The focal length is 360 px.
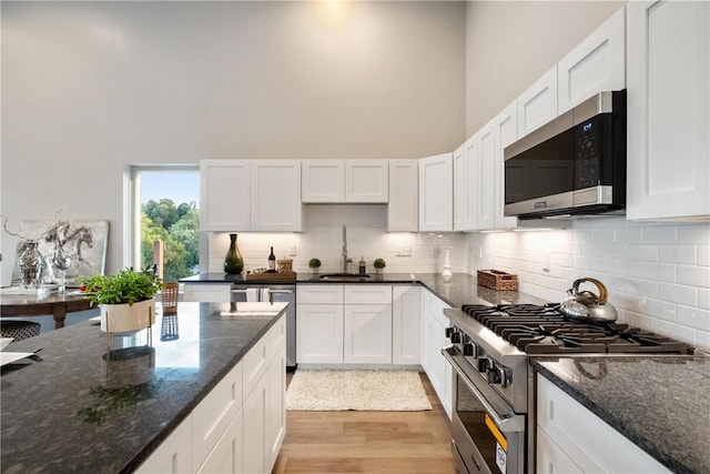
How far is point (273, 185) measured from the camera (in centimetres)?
381

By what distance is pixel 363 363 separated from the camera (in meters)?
3.53

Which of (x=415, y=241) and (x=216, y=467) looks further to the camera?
(x=415, y=241)

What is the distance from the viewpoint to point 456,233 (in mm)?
4203

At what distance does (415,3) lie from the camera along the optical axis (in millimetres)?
4207

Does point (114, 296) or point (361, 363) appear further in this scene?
point (361, 363)

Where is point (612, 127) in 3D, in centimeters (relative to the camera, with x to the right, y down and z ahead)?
(91, -39, 127)

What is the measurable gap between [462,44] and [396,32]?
783 mm

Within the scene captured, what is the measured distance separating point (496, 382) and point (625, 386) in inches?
18.9

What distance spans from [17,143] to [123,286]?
4355mm

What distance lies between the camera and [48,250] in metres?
4.08

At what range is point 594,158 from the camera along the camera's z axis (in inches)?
51.9

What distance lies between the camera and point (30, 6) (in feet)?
13.8

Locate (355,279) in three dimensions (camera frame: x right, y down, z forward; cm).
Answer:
(1, 43, 368)

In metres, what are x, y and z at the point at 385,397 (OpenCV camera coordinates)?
(0.25, 1.33, 2.96)

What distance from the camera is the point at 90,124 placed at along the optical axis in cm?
418

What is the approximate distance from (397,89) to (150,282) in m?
3.66

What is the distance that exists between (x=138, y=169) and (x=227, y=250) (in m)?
1.50

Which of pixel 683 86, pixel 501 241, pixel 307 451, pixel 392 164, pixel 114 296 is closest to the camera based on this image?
pixel 683 86

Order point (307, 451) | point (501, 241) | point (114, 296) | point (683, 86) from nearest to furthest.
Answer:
point (683, 86) → point (114, 296) → point (307, 451) → point (501, 241)

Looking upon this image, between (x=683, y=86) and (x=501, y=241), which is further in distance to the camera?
(x=501, y=241)

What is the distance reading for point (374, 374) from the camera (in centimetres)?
345

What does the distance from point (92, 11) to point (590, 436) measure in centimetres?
587
